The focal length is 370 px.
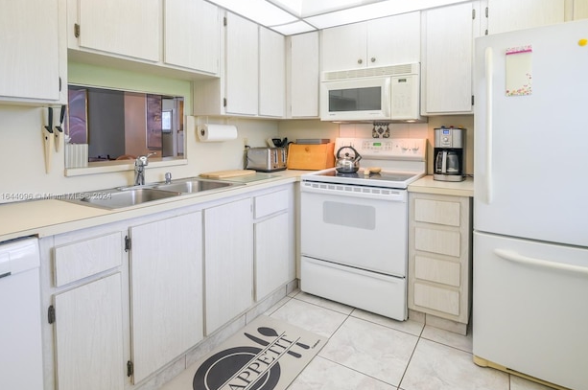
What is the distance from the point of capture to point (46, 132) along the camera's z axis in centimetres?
183

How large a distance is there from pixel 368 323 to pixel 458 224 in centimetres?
89

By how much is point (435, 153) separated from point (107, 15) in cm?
216

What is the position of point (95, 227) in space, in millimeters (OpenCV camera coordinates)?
(-806, 133, 1492)

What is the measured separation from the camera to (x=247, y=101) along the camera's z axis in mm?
2800

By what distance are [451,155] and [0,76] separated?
2467mm

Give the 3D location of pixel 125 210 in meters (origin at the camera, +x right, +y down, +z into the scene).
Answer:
(-0.73, 0.07, 1.59)

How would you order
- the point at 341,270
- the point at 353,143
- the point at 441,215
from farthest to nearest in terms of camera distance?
the point at 353,143, the point at 341,270, the point at 441,215

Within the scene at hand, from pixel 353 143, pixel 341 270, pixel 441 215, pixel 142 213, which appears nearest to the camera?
pixel 142 213

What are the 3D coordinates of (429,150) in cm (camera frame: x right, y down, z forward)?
(107, -35, 290)

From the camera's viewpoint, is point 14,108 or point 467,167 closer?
point 14,108

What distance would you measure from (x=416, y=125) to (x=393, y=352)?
1.72 m

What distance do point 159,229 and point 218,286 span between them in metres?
0.57

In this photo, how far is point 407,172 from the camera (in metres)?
2.89

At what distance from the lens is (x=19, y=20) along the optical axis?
146 centimetres

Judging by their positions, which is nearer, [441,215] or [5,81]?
[5,81]

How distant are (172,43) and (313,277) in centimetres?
187

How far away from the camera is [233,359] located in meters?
2.07

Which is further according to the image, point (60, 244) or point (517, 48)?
point (517, 48)

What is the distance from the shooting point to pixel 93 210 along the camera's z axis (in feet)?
5.14

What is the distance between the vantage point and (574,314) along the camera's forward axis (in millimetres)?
1684

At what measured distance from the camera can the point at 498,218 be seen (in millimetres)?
1841

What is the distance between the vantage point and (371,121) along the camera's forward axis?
9.99ft
